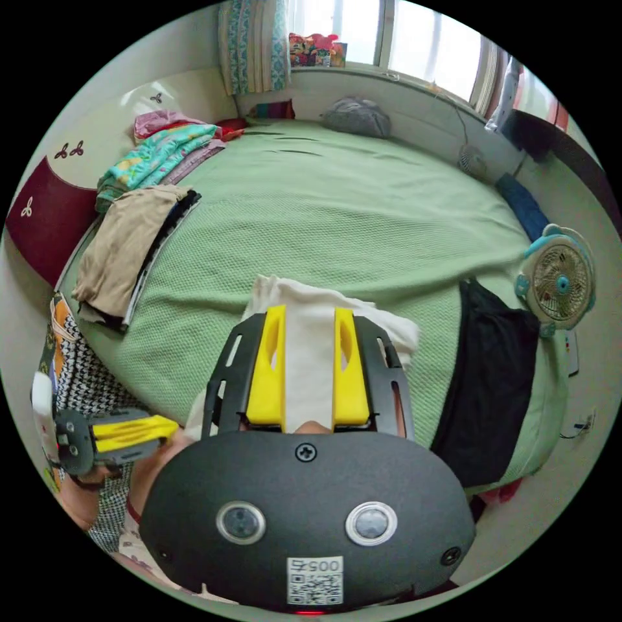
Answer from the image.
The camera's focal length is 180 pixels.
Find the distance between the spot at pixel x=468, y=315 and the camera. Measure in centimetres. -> 24.4cm.
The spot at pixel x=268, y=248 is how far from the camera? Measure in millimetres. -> I'd estimate 307mm.
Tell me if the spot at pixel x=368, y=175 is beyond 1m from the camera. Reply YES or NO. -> NO
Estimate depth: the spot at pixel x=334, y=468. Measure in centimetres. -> It's roughly 4.0cm from the lens.
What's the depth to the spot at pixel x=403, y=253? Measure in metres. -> 0.316m or so.
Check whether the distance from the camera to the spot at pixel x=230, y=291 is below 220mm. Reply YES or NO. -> NO
